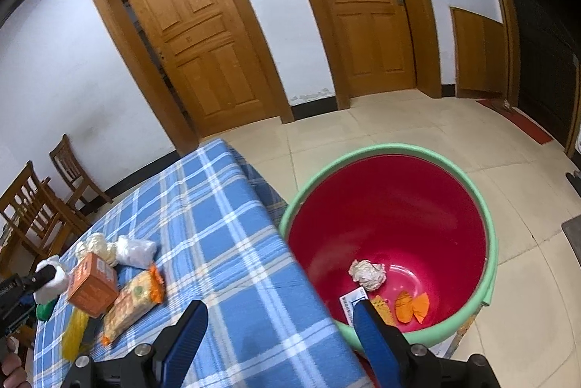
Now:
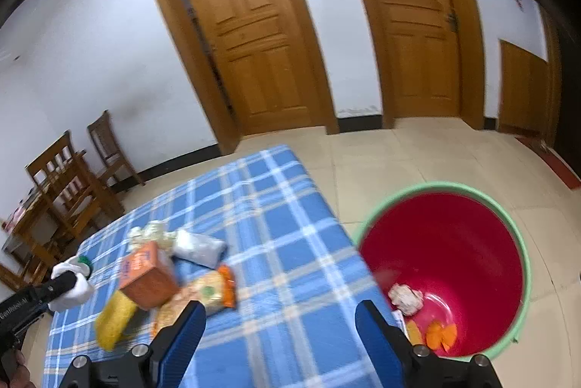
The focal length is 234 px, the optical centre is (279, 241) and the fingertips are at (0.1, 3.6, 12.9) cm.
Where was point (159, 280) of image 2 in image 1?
[98, 287]
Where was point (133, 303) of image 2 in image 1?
[84, 313]
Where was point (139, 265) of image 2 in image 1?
[80, 276]
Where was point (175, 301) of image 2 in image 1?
[116, 305]
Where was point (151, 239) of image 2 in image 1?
[92, 250]
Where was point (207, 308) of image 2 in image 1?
[141, 307]
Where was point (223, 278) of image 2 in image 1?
[152, 276]
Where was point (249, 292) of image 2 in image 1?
[176, 286]
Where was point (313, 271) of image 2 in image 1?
[231, 257]
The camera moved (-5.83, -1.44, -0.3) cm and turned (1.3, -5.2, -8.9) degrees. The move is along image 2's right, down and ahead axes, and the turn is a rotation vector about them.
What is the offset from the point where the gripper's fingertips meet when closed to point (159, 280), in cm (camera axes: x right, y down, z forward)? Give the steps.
In image 1: (98, 287)
Lens distortion: too large to triangulate
Depth by eye ≈ 20.3 cm
Right of the camera ≈ -11.5 cm
Down from the camera ≈ 3.8 cm
From the fingertips = (right, down, depth) − fingertips = (-11.5, 3.8, 20.3) − (0.1, 3.6, 12.9) = (-11.6, 0.2, 7.4) cm
Between the fingers? no
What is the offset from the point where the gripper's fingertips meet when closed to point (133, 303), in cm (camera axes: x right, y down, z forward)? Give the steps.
In image 1: (84, 313)
Lens distortion: too large to triangulate
Depth by eye ≈ 21.8 cm
Right of the camera ≈ -16.3 cm
Down from the camera ≈ 6.9 cm
From the fingertips = (right, down, depth) − fingertips = (-16.3, 6.9, 21.8) − (0.1, 3.6, 12.9) = (-16.4, 3.3, 8.9) cm
Between the fingers? no
